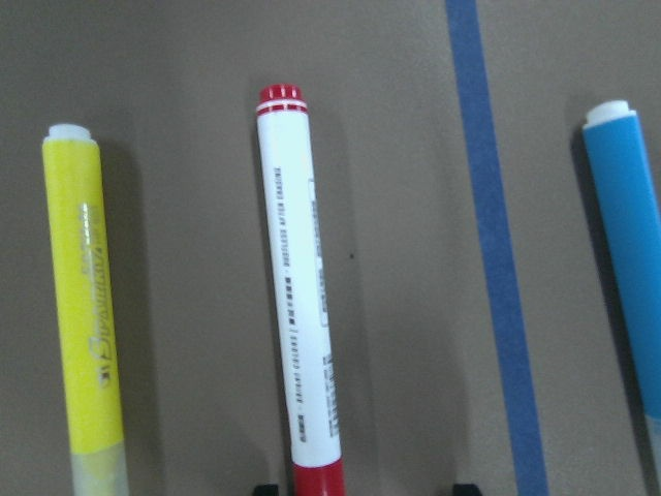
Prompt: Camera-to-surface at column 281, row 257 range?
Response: 14.2 cm

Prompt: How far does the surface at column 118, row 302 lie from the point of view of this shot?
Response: 15.5 cm

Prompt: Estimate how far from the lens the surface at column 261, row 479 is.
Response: 15.5 cm

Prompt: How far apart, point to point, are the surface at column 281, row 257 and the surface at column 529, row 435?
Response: 9.9 cm

